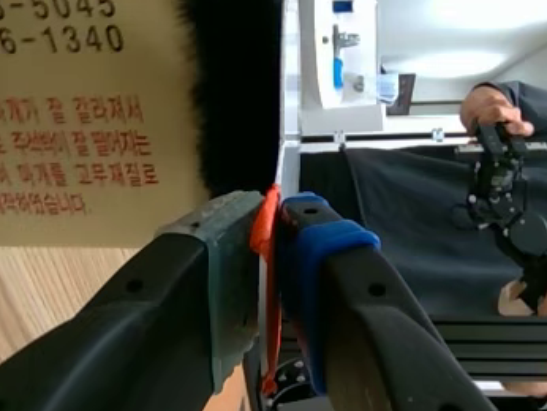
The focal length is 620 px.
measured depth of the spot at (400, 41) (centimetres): 284
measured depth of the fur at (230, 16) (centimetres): 13
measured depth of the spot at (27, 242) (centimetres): 19
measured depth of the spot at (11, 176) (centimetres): 17
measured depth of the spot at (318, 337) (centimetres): 10
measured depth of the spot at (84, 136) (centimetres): 16
